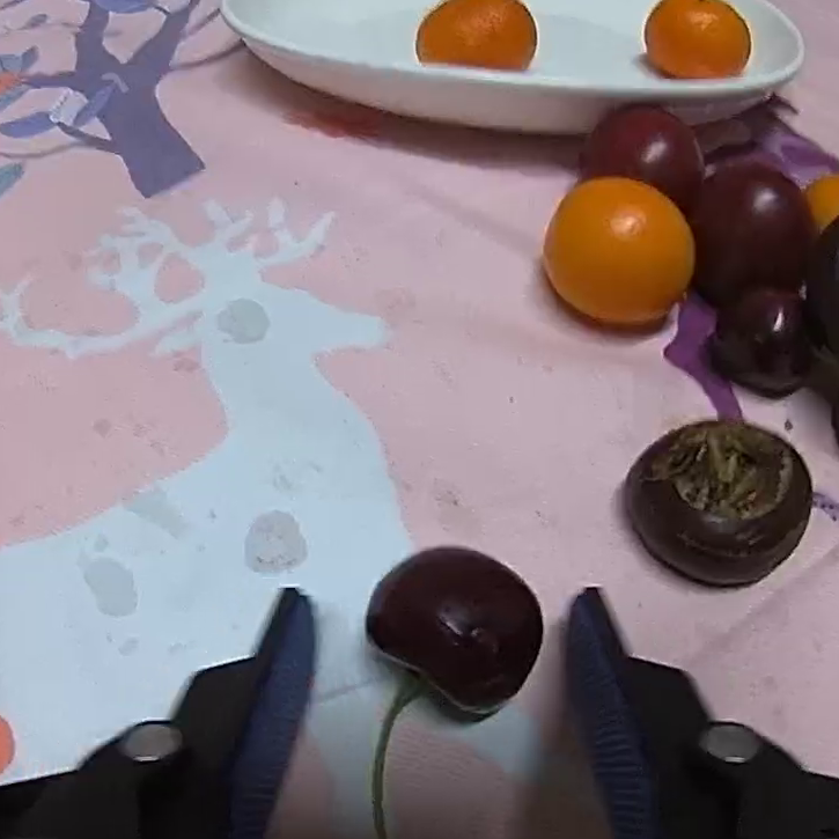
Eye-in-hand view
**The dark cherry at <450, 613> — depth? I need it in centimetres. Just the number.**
10.9

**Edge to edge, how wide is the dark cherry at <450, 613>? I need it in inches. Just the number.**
1.1

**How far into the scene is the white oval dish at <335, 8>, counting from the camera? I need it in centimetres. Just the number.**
29.9

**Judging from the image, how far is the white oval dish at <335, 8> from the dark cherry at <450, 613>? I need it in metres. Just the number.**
0.306

